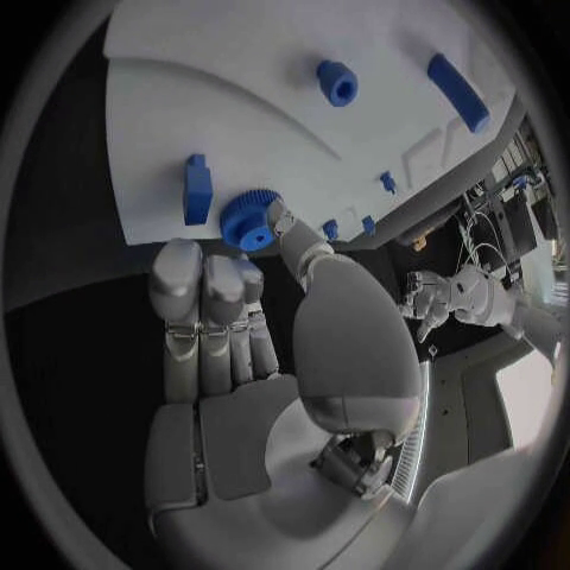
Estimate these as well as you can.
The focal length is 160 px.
Q1. Compute the norm of the vector from the small blue block near (197, 189) to the gear near (251, 221).
1) 9.8cm 2) 2.4cm 3) 6.1cm 4) 3.8cm
A1. 3) 6.1cm

Q2. Okay, and how long is the small blue block near (197, 189)?
1) 3.1cm 2) 6.7cm
A2. 1) 3.1cm

Q3. For my depth test, please say which of the small blue block near (197, 189) and the gear near (251, 221) is the farther object.
1) the gear 2) the small blue block
A3. 1) the gear

